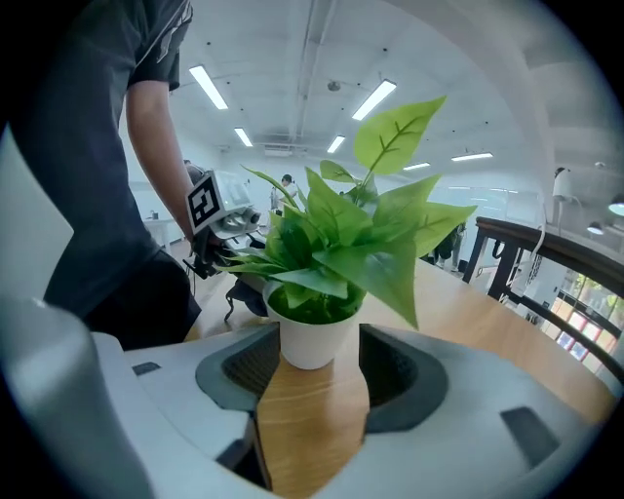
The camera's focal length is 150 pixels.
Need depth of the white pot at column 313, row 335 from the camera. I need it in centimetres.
13.2
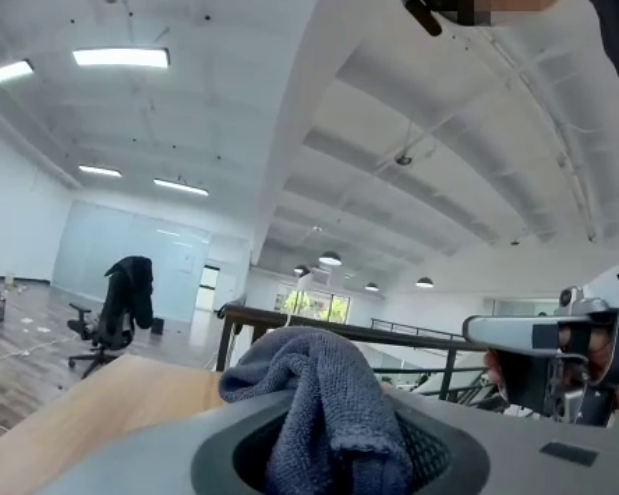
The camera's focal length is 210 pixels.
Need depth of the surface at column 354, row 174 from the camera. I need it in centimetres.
376.1
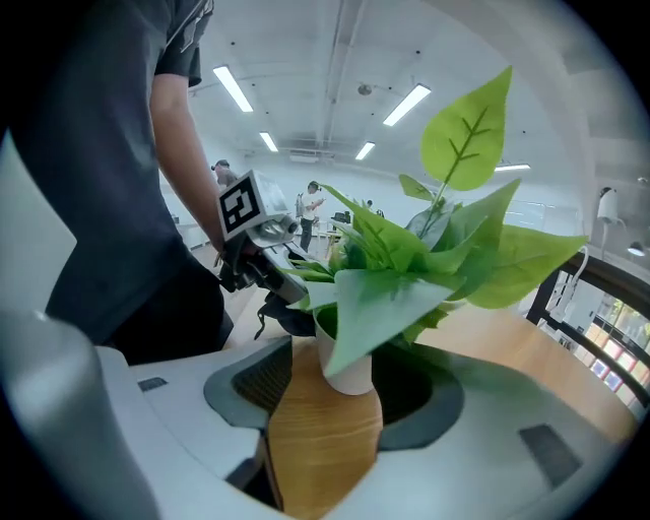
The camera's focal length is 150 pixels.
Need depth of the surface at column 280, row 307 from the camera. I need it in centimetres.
19.0
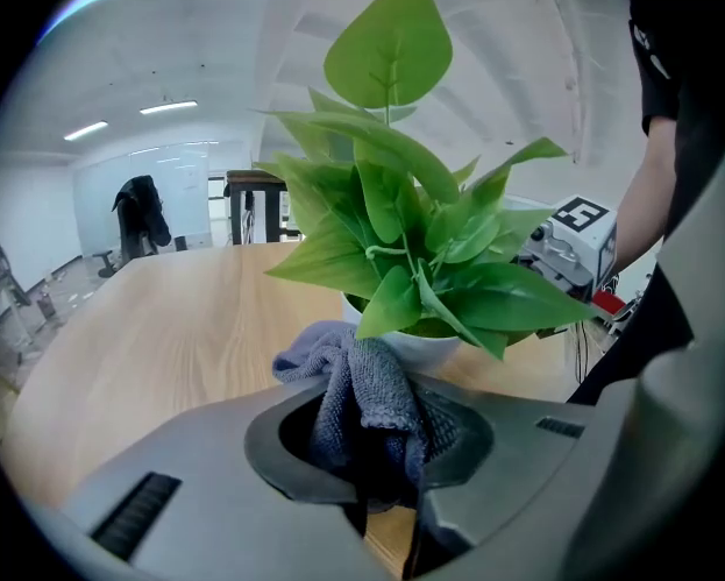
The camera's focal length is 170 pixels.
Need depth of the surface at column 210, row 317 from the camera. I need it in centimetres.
20.4
